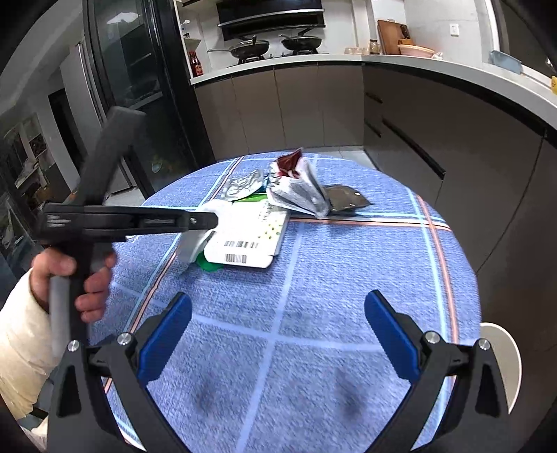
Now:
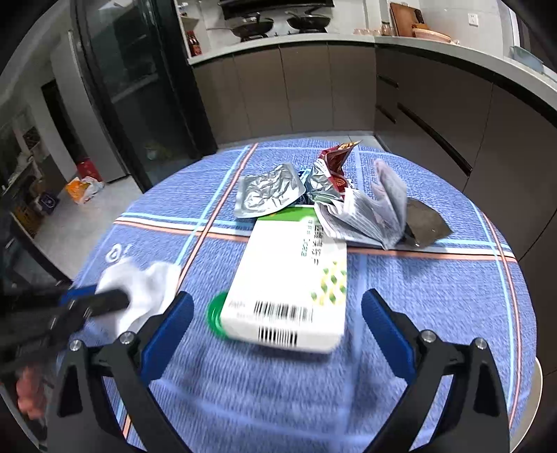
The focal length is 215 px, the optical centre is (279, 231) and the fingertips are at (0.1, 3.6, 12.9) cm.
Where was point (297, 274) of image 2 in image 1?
[252, 227]
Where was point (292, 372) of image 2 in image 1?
[246, 288]
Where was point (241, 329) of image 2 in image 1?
[215, 256]
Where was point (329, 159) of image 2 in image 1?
[281, 161]
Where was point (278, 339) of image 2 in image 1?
[235, 260]
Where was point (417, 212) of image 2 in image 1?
[339, 190]
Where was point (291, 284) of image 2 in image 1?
[247, 232]
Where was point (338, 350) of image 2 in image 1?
[277, 276]
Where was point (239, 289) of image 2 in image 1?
[217, 235]
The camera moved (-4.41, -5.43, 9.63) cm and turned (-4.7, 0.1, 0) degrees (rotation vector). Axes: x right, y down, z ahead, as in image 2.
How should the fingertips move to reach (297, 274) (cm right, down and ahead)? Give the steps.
In image 1: (252, 227)
Lens distortion: small
Without the rotation = (252, 227) rotated by (4.7, -0.1, 0) degrees = (251, 209)
Parallax in y = 209 - 274 = -65 px
Pixels from centre = 209 - 231 = -22 px
Depth = (focal length * move down - pixels from centre * move ahead) / parallax = (215 * (-5.43) - (-22) * 9.63) / (-65) = (-1167.45 - (-211.86)) / (-65) = -955.59 / (-65) = 14.7 cm
Right of the camera = (x - centre x) * depth / focal length = (297 - 279) * 14.7 / 215 = 1.2 cm
Down from the camera = (y - centre y) * depth / focal length = (274 - 231) * 14.7 / 215 = 2.9 cm
From the fingertips = (right, down, depth) - fingertips = (1.2, 2.9, 14.7) - (0.1, 3.6, 12.9) = (1.1, -0.7, 1.8) cm
Would closing now pinch that exact spot? no
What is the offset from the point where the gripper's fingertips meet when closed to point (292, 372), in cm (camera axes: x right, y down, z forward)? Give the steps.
In image 1: (246, 288)
Lens distortion: too large to triangulate
Depth by eye ~ 12.4 cm
Right of the camera ~ 0.9 cm
Down from the camera ~ 9.7 cm
From the fingertips = (right, down, depth) - fingertips = (0.9, 9.7, 12.4) - (0.1, 3.6, 12.9) = (0.8, 6.1, -0.5) cm
Would closing now pinch that exact spot? no
